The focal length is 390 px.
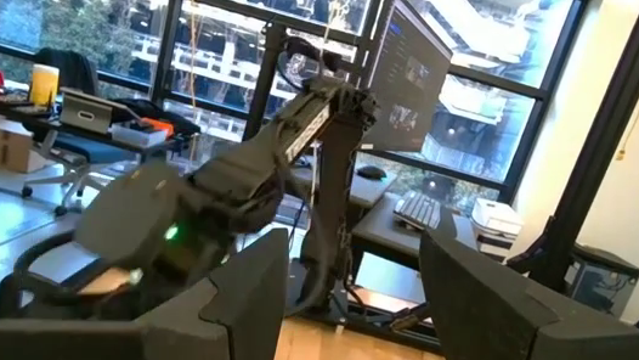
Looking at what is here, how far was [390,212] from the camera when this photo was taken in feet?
4.273

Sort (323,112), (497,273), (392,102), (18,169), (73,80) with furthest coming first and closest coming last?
1. (18,169)
2. (73,80)
3. (392,102)
4. (323,112)
5. (497,273)

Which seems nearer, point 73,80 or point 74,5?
point 73,80

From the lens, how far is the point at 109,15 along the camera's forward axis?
3.307 m

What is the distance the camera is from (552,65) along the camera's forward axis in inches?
130.87

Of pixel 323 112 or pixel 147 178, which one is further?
pixel 323 112

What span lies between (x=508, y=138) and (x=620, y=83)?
3.197 meters

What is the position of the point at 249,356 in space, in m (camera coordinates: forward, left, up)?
(0.071, 0.013, -0.032)

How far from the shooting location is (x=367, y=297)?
2.643ft

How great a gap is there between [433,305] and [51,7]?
4227mm

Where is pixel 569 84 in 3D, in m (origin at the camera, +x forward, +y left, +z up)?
(3.100, -1.987, 0.759)

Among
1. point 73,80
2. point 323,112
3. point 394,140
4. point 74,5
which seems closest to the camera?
point 323,112

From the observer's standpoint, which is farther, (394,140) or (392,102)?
(394,140)

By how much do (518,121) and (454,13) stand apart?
3.602 ft

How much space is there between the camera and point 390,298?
0.822m

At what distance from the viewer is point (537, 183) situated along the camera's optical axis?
318.7 cm

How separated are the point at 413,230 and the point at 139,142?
137.5 cm

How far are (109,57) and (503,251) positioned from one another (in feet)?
12.297

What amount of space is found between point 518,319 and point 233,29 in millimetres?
3625

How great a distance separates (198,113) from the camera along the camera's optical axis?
347.6cm

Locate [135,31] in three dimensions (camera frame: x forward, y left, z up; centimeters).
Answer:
(332.9, 157.5, 127.3)

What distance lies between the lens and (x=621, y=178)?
3.008 meters

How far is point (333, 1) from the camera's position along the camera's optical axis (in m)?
3.292
